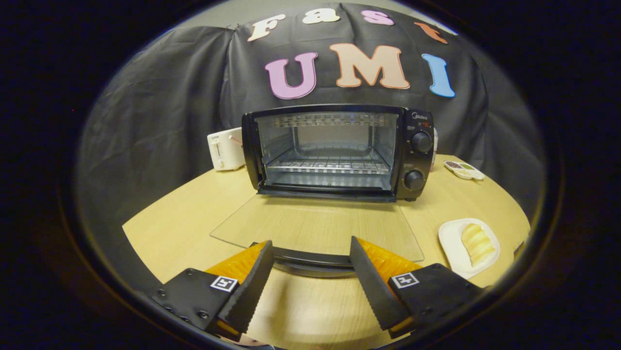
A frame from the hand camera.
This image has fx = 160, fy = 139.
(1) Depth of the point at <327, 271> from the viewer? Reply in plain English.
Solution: About 0.137 meters.
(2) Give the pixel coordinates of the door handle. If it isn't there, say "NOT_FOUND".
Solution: <310, 257>
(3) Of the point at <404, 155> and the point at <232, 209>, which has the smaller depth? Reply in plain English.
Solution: It looks like the point at <404, 155> is nearer.
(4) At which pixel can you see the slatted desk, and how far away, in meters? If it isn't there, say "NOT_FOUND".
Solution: NOT_FOUND
